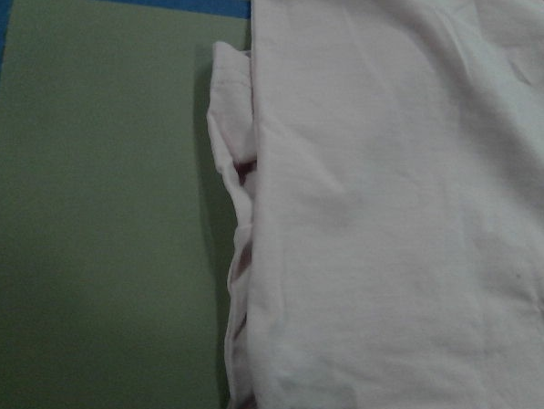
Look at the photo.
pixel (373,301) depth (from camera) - 0.172m
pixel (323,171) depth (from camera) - 0.177m
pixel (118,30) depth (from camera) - 0.180m
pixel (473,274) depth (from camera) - 0.185m
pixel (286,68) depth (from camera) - 0.189m
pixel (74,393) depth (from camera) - 0.145m
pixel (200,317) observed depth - 0.159m
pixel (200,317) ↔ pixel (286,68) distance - 0.112m
